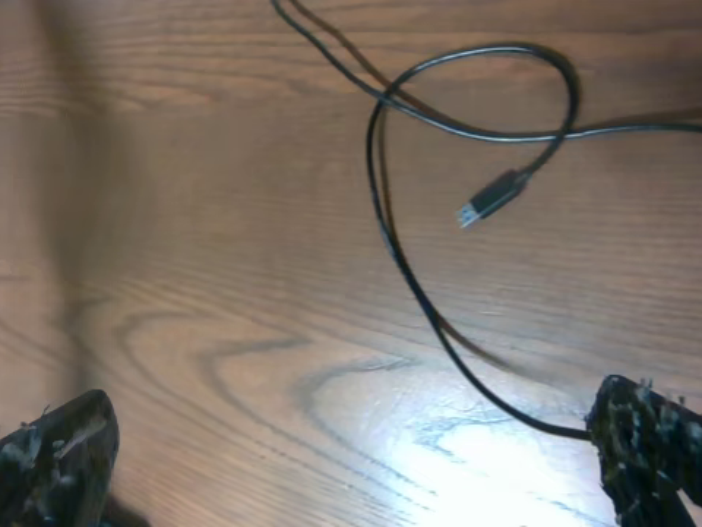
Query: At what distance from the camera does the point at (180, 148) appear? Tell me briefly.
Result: 16.2 in.
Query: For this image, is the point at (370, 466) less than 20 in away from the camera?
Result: Yes.
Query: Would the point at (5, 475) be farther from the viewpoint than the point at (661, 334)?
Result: No.
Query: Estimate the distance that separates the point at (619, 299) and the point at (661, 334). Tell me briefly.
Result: Best guess: 1.0 in.
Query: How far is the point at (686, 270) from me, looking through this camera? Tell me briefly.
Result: Looks like 9.5 in.
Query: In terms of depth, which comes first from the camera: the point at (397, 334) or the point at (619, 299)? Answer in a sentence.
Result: Pretty sure it's the point at (619, 299).
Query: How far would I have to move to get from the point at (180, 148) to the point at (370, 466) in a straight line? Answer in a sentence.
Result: They're about 11.9 in apart.
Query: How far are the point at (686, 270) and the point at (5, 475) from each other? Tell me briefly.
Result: 11.1 in or so.
